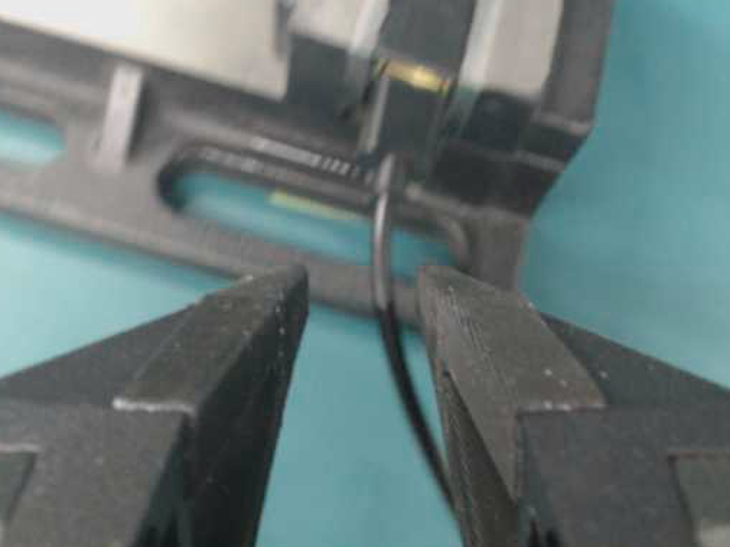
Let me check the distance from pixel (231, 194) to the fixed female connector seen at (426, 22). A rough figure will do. approx 67 mm
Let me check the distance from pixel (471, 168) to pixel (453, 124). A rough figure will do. approx 18 mm
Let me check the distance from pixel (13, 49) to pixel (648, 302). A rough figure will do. approx 164 mm
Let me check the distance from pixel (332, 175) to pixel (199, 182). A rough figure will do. approx 33 mm
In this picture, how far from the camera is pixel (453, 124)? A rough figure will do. It's roughly 201 mm from the lens.
